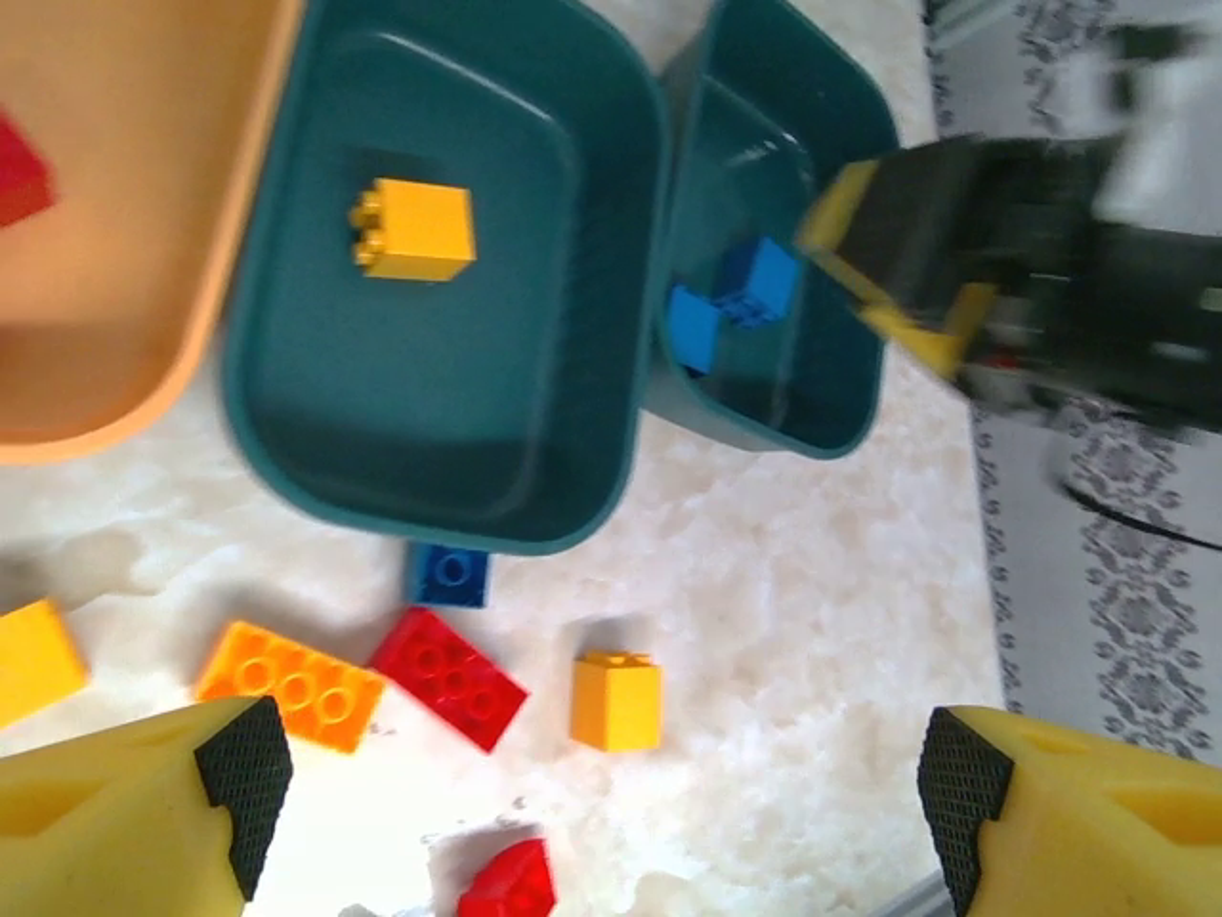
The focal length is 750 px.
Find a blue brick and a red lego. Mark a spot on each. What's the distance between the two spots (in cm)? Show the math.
Blue brick: at (440, 574), depth ≈ 31.9 cm
Red lego: at (422, 658), depth ≈ 31.4 cm
Difference across the image ≈ 3.5 cm
Depth difference = 31.9 − 31.4 = 0.5 cm
Straight-line distance = √(difference across the image² + depth difference²) = √(3.5² + 0.5²) = 3.5 cm
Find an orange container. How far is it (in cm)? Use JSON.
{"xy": [146, 100], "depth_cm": 28.7}
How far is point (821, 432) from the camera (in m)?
0.43
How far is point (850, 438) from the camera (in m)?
0.41
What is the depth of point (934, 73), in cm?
68.8
